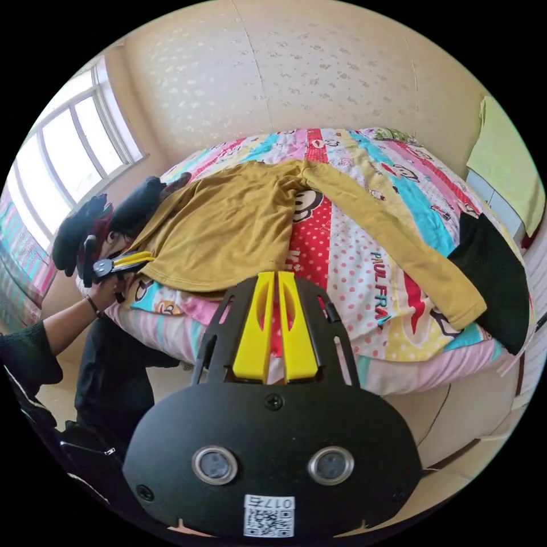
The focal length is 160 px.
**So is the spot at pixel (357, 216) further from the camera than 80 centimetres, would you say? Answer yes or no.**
No.

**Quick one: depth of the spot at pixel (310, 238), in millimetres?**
Around 351 millimetres.

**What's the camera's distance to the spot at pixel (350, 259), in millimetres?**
Its depth is about 298 millimetres.

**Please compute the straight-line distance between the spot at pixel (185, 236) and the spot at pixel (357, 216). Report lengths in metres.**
That's roughly 0.496 metres.

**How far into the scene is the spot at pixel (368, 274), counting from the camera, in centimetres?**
Approximately 26.7 centimetres.

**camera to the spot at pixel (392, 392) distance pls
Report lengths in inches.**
Depth: 7.0 inches.

